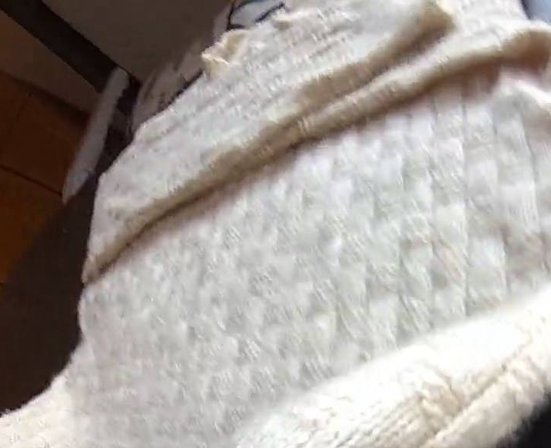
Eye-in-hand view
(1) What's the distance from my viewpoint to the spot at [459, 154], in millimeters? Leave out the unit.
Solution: 194
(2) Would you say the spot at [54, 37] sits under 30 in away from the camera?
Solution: no
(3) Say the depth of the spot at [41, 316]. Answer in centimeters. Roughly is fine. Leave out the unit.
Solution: 67
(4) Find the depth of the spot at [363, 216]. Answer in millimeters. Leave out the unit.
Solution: 219
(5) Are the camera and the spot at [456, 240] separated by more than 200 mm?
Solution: no
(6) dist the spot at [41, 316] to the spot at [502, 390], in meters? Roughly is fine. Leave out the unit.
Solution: 0.71
